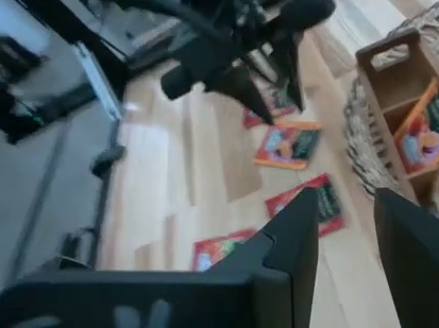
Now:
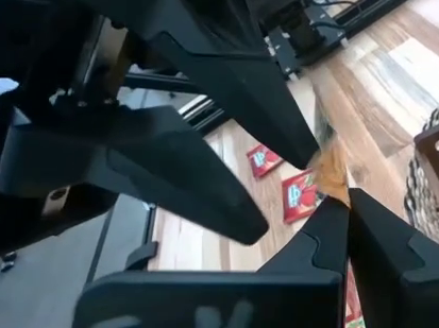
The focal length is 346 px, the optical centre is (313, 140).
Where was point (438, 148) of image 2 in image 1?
[373, 63]
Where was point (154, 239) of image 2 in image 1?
[120, 144]
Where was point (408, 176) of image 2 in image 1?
[350, 91]
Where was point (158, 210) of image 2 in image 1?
[124, 122]
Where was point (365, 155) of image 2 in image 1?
[317, 76]
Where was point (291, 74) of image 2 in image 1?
[259, 7]
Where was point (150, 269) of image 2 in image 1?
[117, 168]
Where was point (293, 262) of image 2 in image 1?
on the gripper
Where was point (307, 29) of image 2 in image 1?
out of view
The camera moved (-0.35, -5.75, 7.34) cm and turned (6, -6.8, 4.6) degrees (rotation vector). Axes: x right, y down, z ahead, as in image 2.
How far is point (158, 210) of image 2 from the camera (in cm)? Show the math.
Same point in image 1: (124, 122)
Lens distortion: small
With the camera's turn undone = (124, 122) rotated by (-6, 6.8, -4.6) degrees = (175, 171)
Parallax in y = 171 − 210 = -39 px
Pixels from centre = 171 − 140 = 31 px
Depth = (focal length × move down − pixels from centre × move ahead) / parallax = (346 × (-5.75) − 31 × 7.34) / (-39) = (-1989.5 − 227.54) / (-39) = -2217.04 / (-39) = 56.8 cm
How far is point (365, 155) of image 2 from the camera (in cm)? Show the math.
Same point in image 1: (317, 76)
Lens distortion: small
With the camera's turn undone = (317, 76) rotated by (-6, 6.8, -4.6) degrees = (354, 111)
Parallax in y = 111 − 155 = -44 px
Pixels from centre = 111 − 140 = -29 px
Depth = (focal length × move down − pixels from centre × move ahead) / parallax = (346 × (-5.75) − (-29) × 7.34) / (-44) = (-1989.5 − (-212.86)) / (-44) = -1776.64 / (-44) = 40.4 cm
